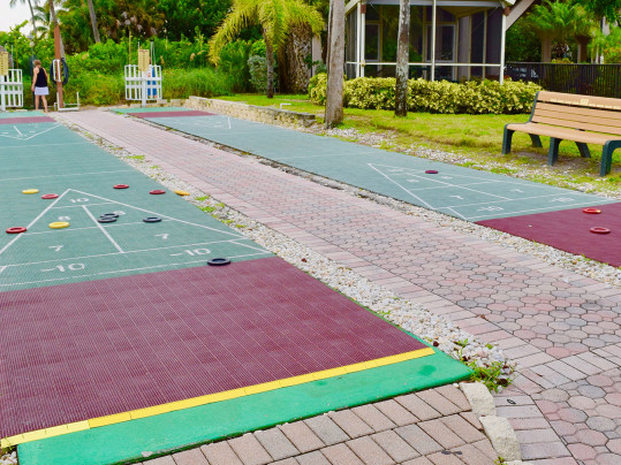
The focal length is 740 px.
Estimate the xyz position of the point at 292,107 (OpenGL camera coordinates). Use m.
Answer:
(-0.50, 3.40, -20.06)

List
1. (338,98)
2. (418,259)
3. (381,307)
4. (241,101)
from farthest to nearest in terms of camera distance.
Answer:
1. (241,101)
2. (338,98)
3. (418,259)
4. (381,307)

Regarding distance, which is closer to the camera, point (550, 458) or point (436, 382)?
point (550, 458)

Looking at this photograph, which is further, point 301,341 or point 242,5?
point 242,5

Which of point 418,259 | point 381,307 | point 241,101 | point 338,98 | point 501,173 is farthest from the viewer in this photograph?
point 241,101

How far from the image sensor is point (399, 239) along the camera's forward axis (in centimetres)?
682

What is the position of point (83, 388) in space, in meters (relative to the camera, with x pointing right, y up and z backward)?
(-1.14, -0.79, -3.85)

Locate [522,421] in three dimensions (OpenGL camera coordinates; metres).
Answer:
(1.01, -0.91, -3.51)

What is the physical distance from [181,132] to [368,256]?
10750mm

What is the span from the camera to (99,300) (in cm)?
518

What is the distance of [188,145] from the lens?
13.9 meters

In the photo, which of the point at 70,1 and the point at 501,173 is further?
the point at 70,1

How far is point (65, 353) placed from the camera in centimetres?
428

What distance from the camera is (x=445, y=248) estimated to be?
21.4 feet

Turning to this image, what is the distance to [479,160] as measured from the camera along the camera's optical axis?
37.6 ft

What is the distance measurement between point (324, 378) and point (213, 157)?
8829mm

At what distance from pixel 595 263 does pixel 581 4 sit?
25.6 m

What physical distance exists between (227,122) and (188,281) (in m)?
13.4

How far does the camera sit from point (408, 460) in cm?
314

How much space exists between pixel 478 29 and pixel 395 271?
64.5 ft

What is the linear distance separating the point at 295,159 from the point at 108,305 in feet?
23.5

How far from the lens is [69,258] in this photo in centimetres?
626

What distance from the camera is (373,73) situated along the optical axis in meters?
24.3
